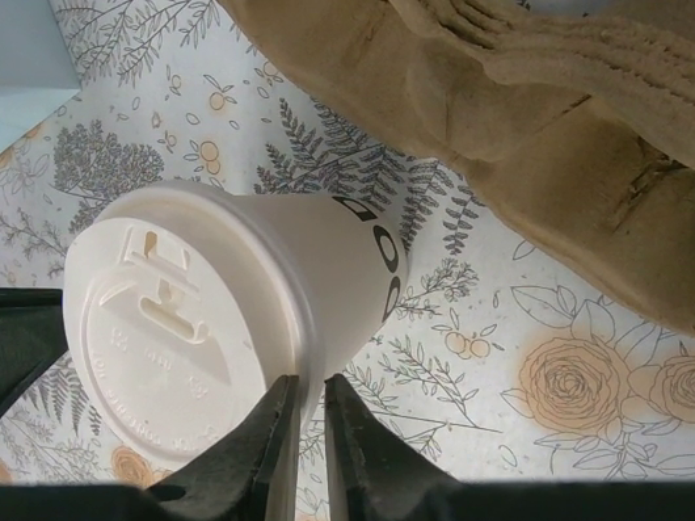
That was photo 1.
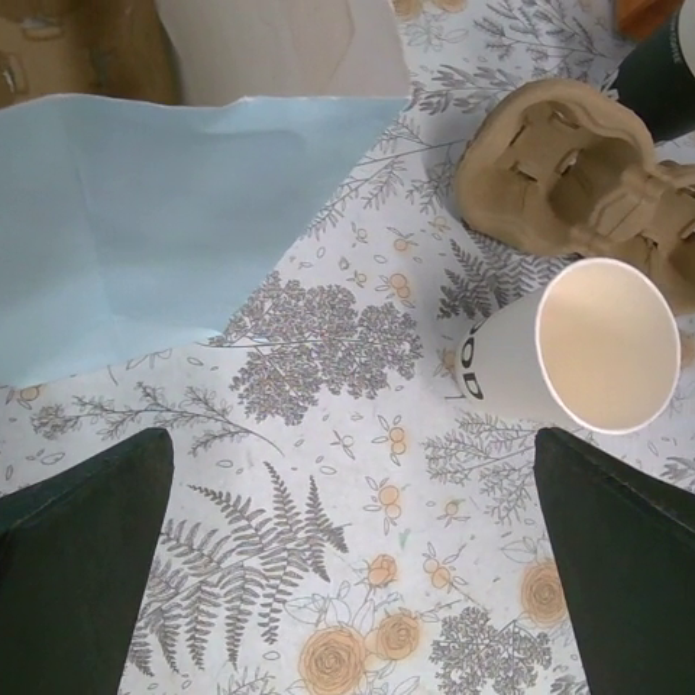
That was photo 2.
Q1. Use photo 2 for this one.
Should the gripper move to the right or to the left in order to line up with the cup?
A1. Right.

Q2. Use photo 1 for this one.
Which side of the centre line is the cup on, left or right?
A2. Left.

